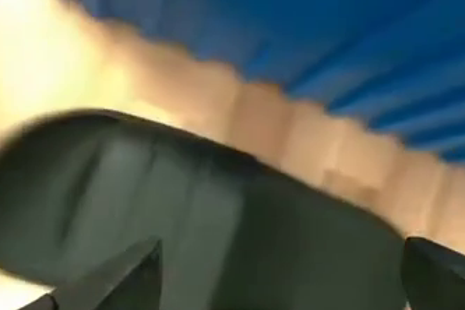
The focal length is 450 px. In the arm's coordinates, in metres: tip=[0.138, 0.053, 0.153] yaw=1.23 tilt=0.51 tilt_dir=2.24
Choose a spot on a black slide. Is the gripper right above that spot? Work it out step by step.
Black slide: at (193, 242)
Where the gripper would land: (207, 240)
Offset right in the image ≈ -0.006 m
Offset up in the image ≈ 0.000 m
Image right, in the arm's axes = (cos(yaw), sin(yaw)) = (cos(1.23), sin(1.23)) = (0.334, 0.942)
Image up, in the arm's axes = (-sin(yaw), cos(yaw)) = (-0.942, 0.334)
Move = offset right × image right + offset up × image up = -0.006 × (0.334, 0.942) + 0.000 × (-0.942, 0.334) = (-0.002, -0.006) m
Target = tip + move = (0.138, 0.053) + (-0.002, -0.006) = (0.136, 0.047) m
Length of the move = √((-0.002)² + (-0.006)²) = 0.006 m
Lined up (within 0.02 m)? 0.006 < 0.02, so yes
